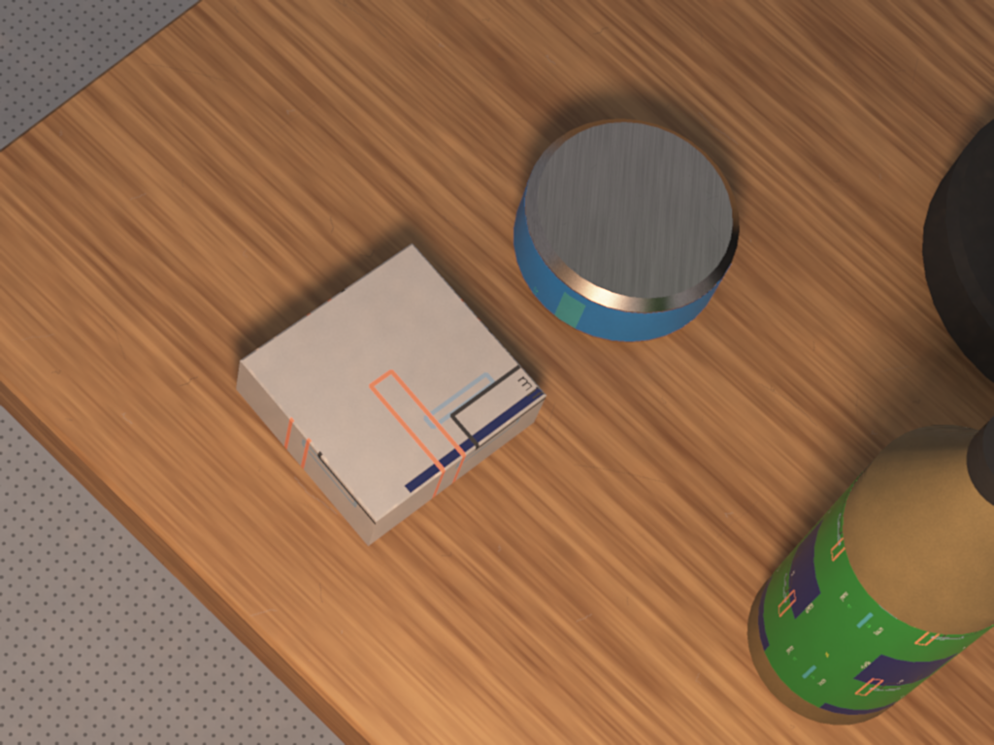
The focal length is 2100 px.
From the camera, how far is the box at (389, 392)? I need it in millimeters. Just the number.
767
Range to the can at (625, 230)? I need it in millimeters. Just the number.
804
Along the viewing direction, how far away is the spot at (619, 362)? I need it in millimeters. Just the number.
819
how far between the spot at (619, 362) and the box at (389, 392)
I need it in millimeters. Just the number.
102
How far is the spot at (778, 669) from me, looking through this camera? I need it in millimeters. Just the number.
758
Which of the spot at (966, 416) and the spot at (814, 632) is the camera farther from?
spot at (966, 416)
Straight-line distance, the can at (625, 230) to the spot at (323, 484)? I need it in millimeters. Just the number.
152
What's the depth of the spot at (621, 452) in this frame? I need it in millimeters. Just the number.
804
